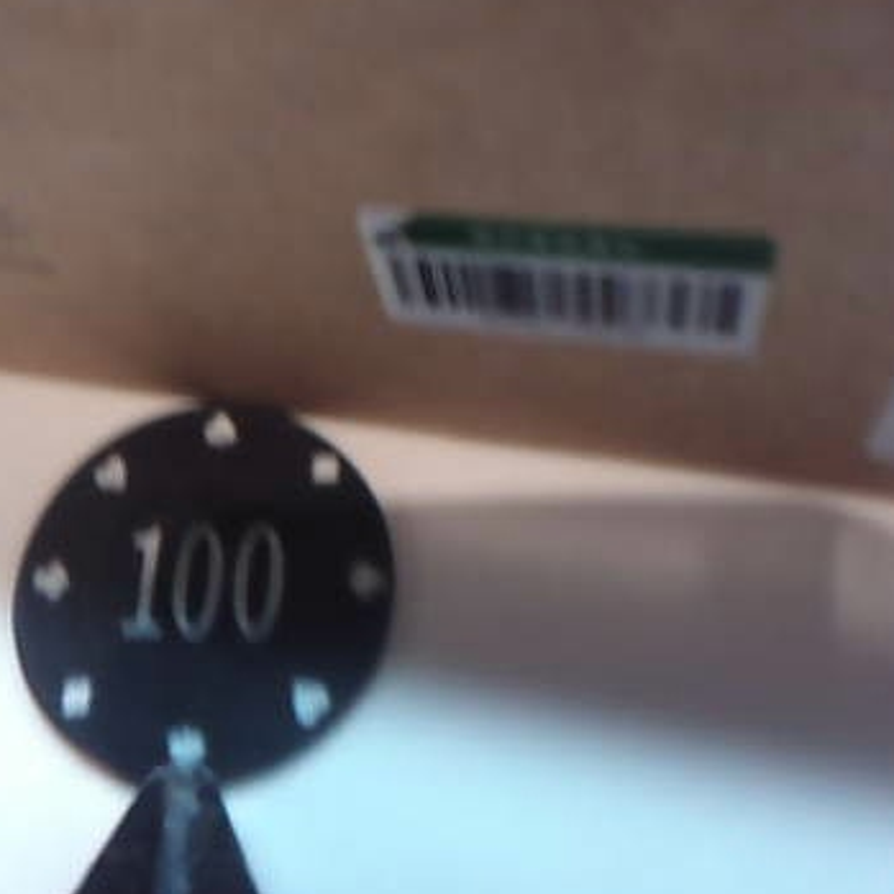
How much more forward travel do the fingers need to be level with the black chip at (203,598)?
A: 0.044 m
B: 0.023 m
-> B: 0.023 m
